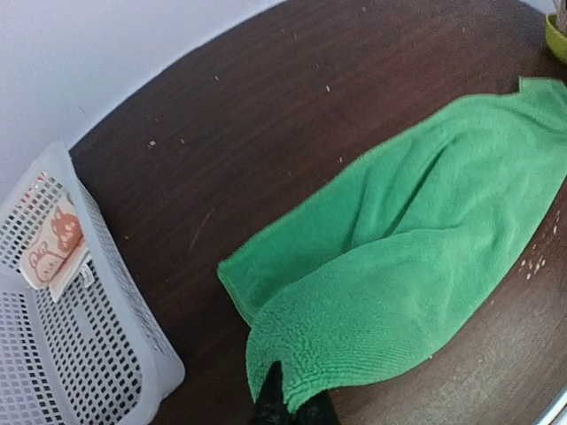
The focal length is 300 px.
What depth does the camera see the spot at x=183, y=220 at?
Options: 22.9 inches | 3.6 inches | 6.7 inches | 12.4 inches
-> 12.4 inches
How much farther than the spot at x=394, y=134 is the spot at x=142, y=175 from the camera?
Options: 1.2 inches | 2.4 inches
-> 2.4 inches
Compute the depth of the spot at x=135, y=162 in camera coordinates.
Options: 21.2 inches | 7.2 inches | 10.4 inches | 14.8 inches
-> 14.8 inches
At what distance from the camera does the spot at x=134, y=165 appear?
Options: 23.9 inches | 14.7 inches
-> 14.7 inches
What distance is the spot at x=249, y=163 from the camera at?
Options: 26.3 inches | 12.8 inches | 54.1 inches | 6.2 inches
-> 12.8 inches
